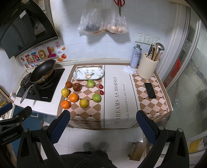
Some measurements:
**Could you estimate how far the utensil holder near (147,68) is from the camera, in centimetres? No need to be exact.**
56 centimetres

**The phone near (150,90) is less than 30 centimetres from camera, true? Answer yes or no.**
No

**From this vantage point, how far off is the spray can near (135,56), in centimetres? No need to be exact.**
64 centimetres

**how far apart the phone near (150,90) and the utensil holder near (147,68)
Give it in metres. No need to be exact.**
0.19 metres

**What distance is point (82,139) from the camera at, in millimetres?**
1010 millimetres

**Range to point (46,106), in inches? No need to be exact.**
20 inches

